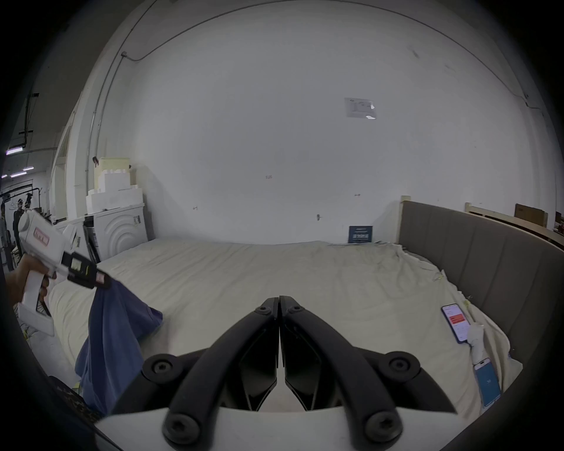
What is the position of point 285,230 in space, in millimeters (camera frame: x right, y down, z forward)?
(19, 30, 1185)

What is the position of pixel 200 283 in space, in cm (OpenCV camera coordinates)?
(-34.7, 24.4, 62.9)

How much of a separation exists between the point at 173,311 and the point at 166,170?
4.375 ft

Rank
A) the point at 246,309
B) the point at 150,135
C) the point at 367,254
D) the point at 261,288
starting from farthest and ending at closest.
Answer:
the point at 150,135, the point at 367,254, the point at 261,288, the point at 246,309

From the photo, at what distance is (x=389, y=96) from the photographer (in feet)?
2.726

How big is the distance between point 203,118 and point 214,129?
0.177 m

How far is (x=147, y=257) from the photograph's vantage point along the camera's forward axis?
0.851 meters

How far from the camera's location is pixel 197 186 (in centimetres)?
122.4

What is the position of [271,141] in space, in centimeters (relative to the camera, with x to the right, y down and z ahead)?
(-7.3, -58.5, 106.6)

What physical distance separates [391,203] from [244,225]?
42.92 inches

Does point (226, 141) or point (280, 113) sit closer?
point (280, 113)

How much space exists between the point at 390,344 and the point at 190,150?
5.426ft

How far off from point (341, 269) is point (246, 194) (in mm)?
820

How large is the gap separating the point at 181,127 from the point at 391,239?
6.413 ft

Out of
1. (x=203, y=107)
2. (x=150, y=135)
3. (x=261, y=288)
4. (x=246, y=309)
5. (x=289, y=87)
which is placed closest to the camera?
(x=246, y=309)

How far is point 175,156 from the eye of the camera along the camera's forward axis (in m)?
1.201

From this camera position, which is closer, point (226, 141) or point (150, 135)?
point (226, 141)

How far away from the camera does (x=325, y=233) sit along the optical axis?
3.760ft

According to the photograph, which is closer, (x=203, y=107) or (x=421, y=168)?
(x=421, y=168)

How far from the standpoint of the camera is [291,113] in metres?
0.997

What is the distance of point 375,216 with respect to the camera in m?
1.063

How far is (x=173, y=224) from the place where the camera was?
134.5 cm

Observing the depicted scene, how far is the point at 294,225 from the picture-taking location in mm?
1168
